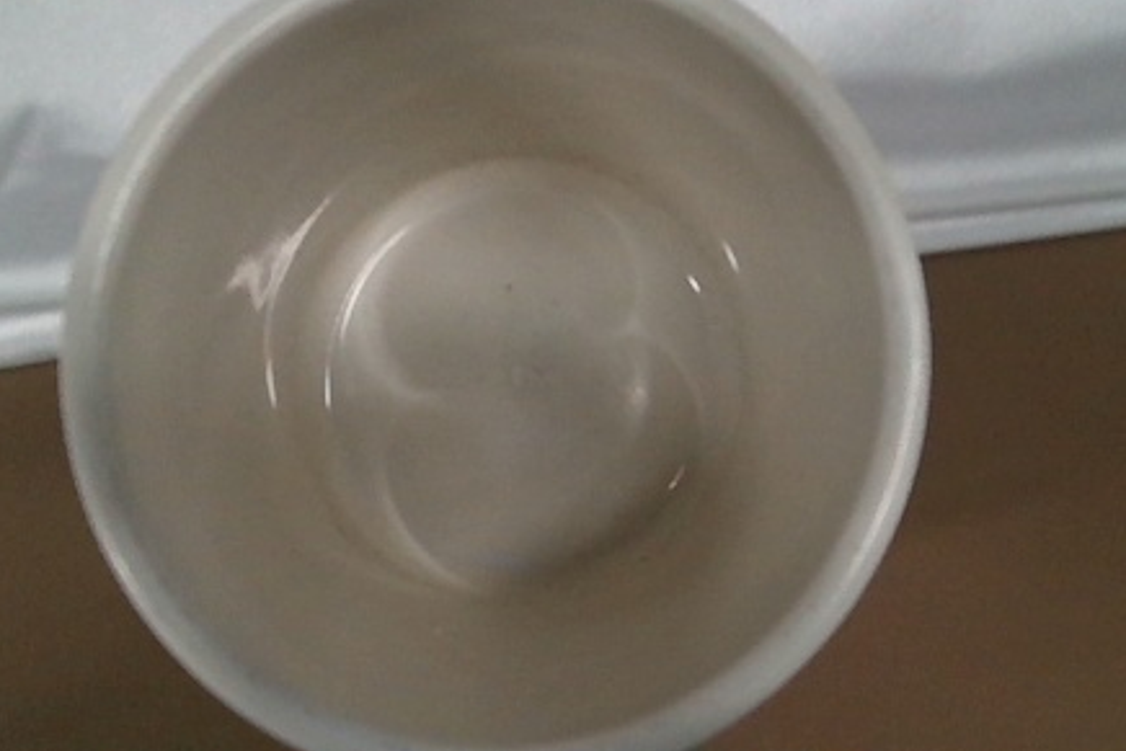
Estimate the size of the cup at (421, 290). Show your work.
Real size ≈ 10.8 cm
Edges: (189, 58), (799, 667)
Size in the image = sqrt((799 - 189)^2 + (667 - 58)^2) = 862 px
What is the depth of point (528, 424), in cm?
17.0
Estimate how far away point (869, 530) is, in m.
0.136
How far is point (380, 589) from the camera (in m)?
0.158
